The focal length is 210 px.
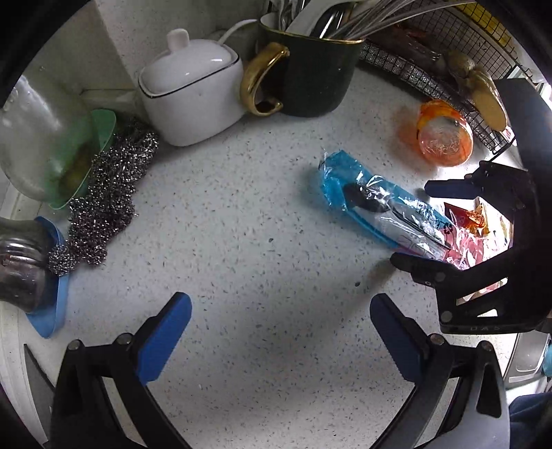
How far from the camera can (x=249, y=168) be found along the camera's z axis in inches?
6.68

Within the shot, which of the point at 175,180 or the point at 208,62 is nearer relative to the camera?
the point at 208,62

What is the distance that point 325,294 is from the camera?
0.475ft

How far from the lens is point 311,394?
0.122m

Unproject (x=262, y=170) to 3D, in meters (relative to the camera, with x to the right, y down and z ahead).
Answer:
(-0.013, -0.050, 0.169)

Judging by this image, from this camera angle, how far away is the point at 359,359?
0.429ft

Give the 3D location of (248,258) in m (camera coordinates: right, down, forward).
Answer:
(-0.021, 0.020, 0.149)

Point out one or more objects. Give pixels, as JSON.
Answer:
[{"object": "packet", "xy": [379, 207]}, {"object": "glass jar", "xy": [37, 138]}, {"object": "steel scourer", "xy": [110, 196]}, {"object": "dark green mug", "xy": [310, 76]}, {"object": "wire basket", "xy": [431, 79]}, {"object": "white lidded pot", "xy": [193, 89]}]

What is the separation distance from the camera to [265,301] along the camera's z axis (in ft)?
0.465

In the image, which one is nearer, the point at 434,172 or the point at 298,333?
the point at 298,333

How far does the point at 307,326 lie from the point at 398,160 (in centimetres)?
17.7

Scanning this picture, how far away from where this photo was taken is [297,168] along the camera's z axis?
0.562 ft

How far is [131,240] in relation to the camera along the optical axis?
148 millimetres

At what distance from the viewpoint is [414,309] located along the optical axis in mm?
140

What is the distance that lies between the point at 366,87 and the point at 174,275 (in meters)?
0.299

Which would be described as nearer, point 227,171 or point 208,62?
point 208,62

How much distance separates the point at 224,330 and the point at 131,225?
4.62 inches

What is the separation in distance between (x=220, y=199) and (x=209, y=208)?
12mm
